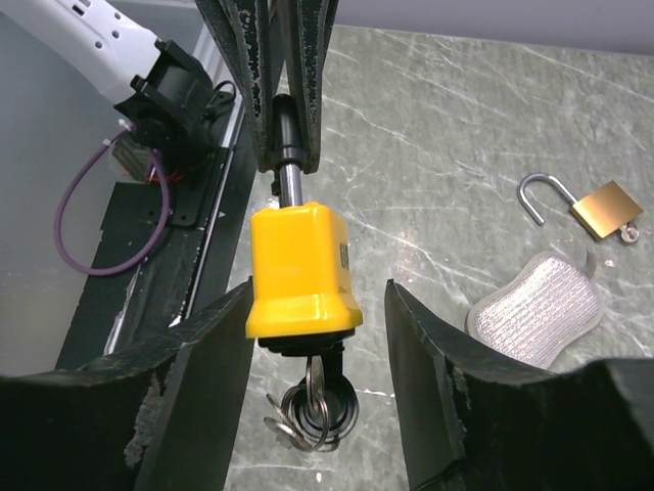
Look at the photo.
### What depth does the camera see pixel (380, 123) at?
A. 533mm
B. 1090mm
A

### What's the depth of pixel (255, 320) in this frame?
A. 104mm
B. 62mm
A

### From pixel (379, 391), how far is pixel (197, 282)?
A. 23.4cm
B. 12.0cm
A

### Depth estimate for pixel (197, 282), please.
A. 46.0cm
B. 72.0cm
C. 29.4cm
A

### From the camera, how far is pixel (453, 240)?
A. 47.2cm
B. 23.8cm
A

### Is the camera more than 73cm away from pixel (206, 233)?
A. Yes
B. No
B

